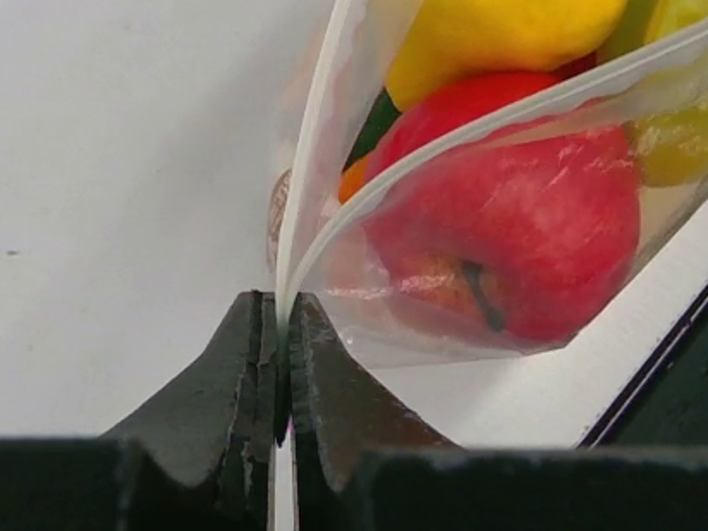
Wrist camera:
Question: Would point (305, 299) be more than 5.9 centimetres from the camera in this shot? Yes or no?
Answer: yes

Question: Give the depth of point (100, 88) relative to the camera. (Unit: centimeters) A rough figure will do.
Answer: 39

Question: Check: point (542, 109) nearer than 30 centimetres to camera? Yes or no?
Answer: yes

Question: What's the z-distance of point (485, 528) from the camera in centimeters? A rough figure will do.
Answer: 3

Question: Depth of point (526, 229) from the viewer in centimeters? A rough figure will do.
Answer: 18

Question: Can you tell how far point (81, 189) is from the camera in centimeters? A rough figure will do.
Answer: 38

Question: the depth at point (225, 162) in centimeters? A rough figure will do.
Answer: 38

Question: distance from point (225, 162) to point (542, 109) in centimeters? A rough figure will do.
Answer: 23

